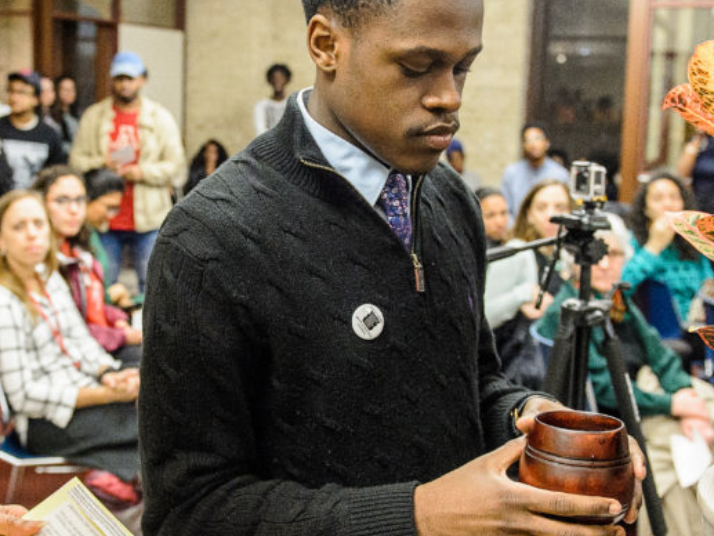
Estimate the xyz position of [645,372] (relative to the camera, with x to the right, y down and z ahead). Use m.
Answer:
(1.03, 0.37, 3.61)

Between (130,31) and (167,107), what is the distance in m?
0.87

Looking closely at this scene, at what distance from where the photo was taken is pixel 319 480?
1.17 metres

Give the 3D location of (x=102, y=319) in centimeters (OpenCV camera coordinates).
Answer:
(-104, 21, 399)

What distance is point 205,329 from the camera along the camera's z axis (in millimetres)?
1096

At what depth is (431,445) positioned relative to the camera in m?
1.23

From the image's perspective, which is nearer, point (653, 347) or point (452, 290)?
point (452, 290)

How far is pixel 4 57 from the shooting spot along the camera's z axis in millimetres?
8755

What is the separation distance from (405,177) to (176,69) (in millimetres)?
9299

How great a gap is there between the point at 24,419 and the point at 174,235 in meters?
2.45

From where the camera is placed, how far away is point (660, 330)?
419cm

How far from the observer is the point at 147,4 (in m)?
10.0

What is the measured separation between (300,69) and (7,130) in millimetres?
4793

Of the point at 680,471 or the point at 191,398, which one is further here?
the point at 680,471

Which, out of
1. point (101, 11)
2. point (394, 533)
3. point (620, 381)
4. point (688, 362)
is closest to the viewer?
point (394, 533)

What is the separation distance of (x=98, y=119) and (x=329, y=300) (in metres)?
5.23

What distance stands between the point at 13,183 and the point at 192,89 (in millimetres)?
5487

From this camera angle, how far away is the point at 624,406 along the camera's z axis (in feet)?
7.00

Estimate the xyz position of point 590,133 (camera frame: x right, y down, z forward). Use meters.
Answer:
(2.18, -1.27, 9.44)

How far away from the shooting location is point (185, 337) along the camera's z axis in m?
1.10

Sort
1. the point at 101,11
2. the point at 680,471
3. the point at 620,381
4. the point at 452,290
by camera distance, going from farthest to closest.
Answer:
the point at 101,11, the point at 680,471, the point at 620,381, the point at 452,290

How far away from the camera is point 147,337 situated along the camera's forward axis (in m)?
1.15

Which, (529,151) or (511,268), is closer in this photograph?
(511,268)
